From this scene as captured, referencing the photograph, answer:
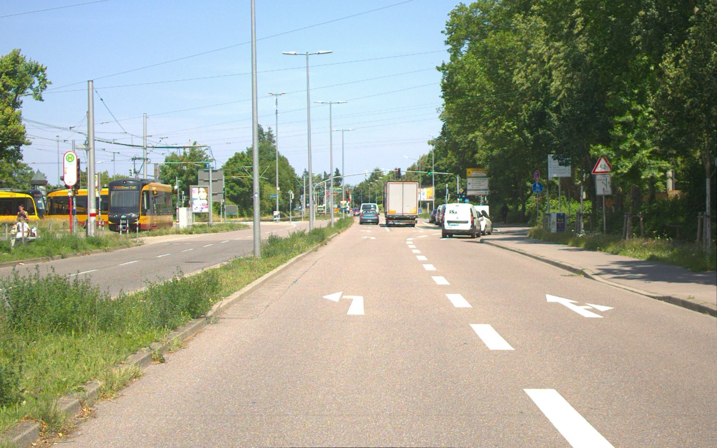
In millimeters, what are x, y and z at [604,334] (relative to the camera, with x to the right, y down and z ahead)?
(3060, 1404, 15746)

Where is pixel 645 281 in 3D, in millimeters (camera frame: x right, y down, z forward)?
(6153, 1315, 27183)

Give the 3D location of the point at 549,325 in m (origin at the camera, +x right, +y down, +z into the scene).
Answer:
(2.56, 1.39, 16.89)

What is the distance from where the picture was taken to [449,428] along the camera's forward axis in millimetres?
8936

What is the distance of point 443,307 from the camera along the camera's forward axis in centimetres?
1967

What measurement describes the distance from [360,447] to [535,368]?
14.3ft

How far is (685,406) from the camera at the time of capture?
9.79 metres

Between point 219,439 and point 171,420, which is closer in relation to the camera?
point 219,439

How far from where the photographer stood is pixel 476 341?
1469 cm

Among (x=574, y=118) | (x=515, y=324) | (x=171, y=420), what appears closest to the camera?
(x=171, y=420)

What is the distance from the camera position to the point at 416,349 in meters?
13.8

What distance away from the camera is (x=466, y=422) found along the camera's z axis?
359 inches

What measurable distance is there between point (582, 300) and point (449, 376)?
10.4 meters

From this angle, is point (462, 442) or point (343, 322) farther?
point (343, 322)

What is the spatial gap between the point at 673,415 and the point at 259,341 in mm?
6141

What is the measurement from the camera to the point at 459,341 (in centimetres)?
1472

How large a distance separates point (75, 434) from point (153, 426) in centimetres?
58

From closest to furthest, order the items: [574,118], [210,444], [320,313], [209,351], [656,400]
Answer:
[210,444], [656,400], [209,351], [320,313], [574,118]

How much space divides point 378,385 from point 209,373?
1.71 meters

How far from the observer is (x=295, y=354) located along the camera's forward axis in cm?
1327

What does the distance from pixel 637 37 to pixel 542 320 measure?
1191 inches

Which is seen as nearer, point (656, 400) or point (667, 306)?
point (656, 400)

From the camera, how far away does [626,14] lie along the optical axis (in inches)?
1995
